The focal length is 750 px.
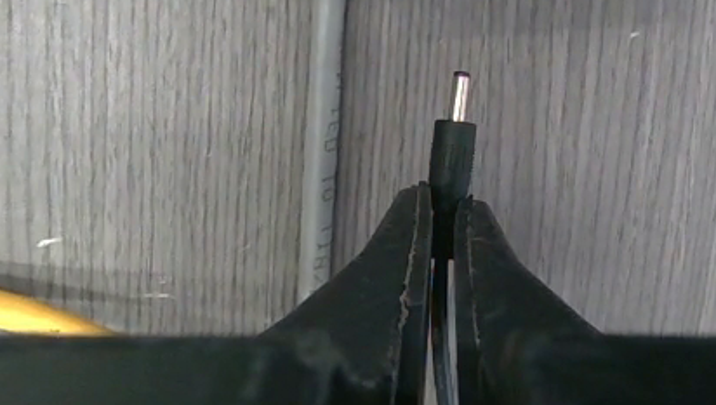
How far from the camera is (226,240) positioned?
0.158 meters

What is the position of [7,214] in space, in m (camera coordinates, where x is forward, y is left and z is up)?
(0.150, 0.064, -0.002)

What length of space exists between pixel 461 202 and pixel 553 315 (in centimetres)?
4.9

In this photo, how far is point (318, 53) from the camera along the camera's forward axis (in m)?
0.147

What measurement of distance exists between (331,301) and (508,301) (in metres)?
0.021

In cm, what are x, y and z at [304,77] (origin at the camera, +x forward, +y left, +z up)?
(15.1, 1.0, 2.5)

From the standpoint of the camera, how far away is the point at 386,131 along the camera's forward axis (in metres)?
0.157

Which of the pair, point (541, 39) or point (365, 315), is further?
point (541, 39)

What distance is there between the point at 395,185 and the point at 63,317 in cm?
6.8

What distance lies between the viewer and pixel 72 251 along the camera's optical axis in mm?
154

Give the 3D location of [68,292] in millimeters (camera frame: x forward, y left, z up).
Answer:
(156, 55, -17)

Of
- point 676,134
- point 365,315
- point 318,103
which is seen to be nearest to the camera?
point 365,315

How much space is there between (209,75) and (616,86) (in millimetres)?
88

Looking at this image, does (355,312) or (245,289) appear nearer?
(355,312)

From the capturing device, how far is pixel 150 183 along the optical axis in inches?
6.00

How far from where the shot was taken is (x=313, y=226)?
15.7cm

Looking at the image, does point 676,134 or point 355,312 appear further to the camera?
point 676,134

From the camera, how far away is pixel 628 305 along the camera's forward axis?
0.180 meters

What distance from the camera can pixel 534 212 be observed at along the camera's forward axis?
169 millimetres

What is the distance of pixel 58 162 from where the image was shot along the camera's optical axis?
14.8 cm

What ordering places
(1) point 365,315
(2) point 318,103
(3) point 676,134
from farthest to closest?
(3) point 676,134 → (2) point 318,103 → (1) point 365,315

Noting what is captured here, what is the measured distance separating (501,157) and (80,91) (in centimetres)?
8.5

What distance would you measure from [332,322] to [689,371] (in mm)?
57
